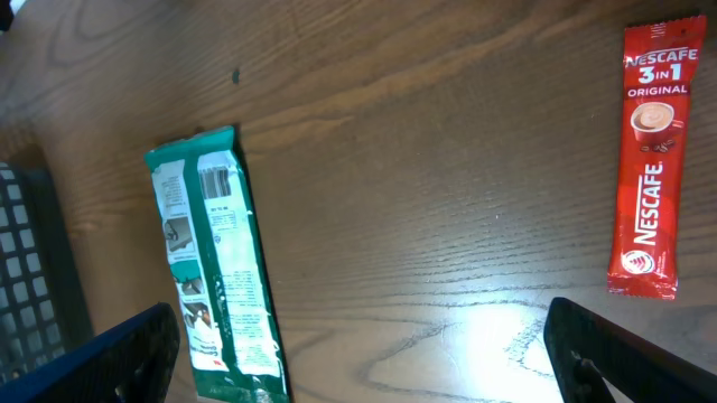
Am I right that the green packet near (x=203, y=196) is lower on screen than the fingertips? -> no
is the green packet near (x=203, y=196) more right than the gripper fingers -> no
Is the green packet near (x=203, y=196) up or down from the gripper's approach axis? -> down
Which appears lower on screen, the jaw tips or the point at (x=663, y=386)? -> the point at (x=663, y=386)
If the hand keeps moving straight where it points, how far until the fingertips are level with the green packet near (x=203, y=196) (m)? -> 0.273 metres
